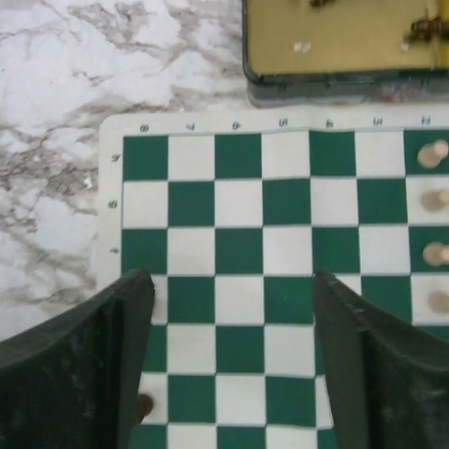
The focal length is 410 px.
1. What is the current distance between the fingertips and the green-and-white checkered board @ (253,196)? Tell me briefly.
It's 17.3 cm.
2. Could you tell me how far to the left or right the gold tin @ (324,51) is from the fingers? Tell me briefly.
6.8 cm right or so.
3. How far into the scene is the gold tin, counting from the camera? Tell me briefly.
Roughly 32.3 cm.
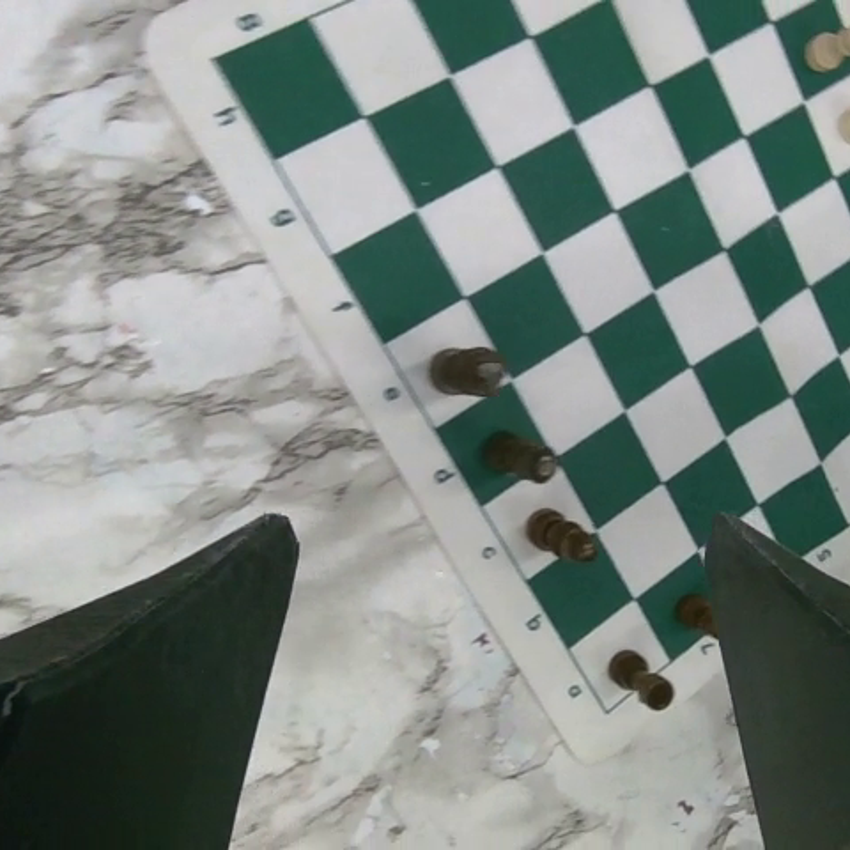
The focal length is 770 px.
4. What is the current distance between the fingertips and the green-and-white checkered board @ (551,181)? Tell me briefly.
It's 19.7 cm.
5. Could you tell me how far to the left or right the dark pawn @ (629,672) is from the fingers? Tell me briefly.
4.9 cm right or so.
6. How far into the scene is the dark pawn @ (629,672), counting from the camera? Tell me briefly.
Roughly 33.2 cm.
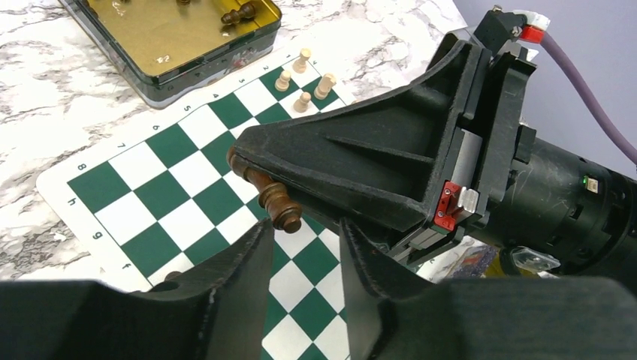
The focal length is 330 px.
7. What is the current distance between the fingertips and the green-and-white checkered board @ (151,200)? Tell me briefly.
It's 22.0 cm.
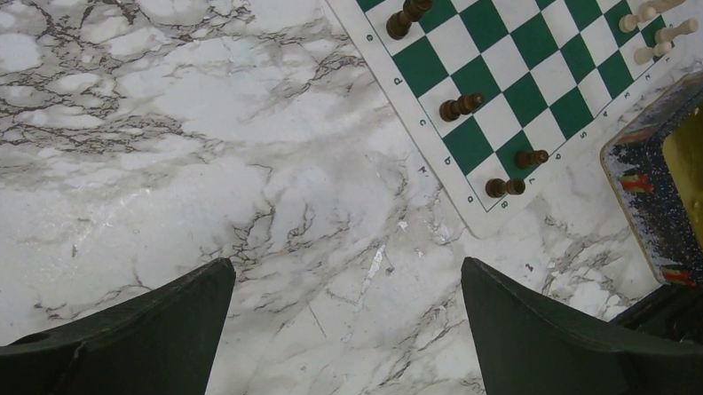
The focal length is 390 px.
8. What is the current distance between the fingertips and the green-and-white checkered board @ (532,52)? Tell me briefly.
It's 29.6 cm.
